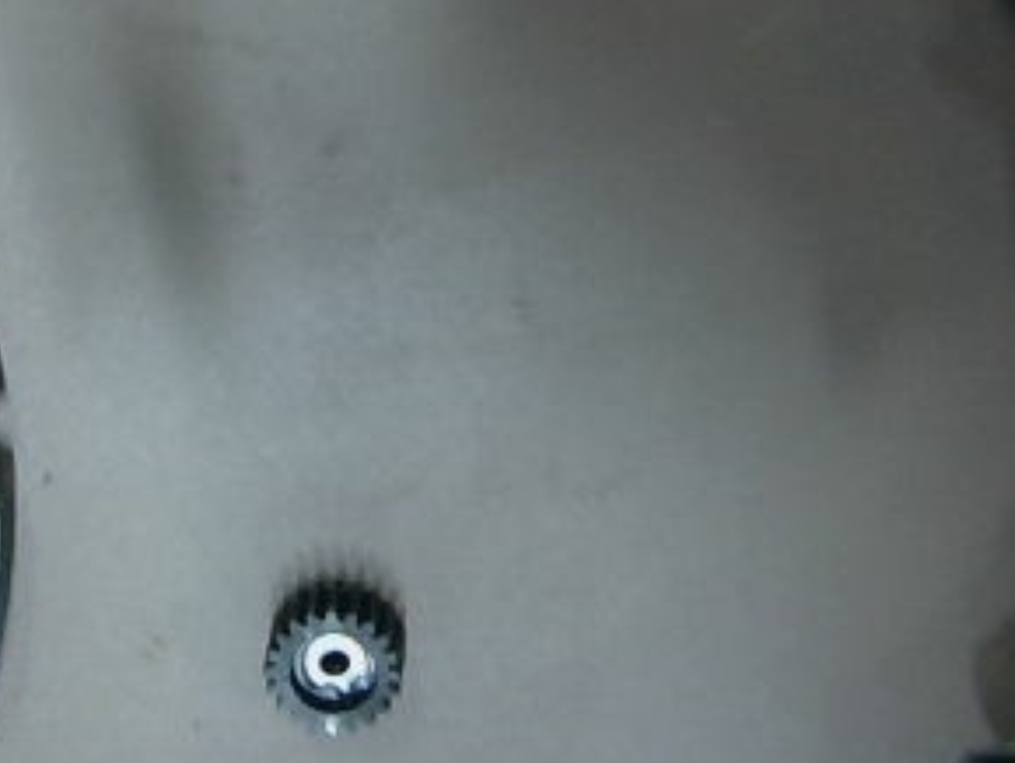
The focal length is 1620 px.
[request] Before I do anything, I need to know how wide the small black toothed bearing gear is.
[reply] 2.1 centimetres
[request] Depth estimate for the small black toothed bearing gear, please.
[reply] 24.9 centimetres
